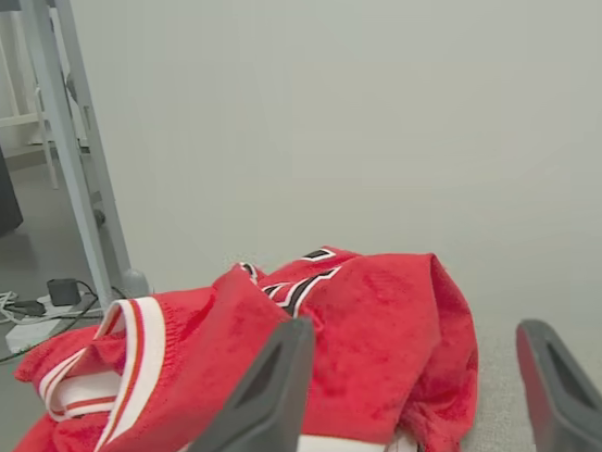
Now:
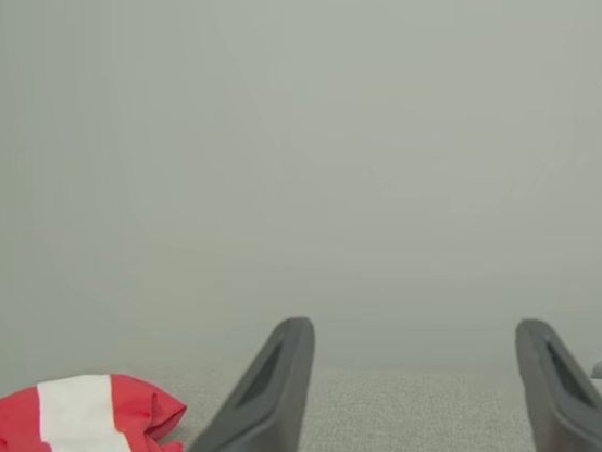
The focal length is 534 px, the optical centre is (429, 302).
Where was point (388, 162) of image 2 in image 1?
[523, 114]
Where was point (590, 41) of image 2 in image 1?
out of view
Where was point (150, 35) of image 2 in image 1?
out of view
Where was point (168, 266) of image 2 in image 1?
[309, 220]
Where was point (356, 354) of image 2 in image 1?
[482, 309]
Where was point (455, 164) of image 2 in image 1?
[594, 114]
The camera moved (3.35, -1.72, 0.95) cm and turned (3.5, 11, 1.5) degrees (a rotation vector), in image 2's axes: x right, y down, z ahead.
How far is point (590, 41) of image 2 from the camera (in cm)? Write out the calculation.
Same point in image 1: out of view, so can't triangulate
Depth: about 60.8 cm
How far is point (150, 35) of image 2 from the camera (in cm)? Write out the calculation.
Same point in image 1: out of view, so can't triangulate
Depth: about 62.8 cm
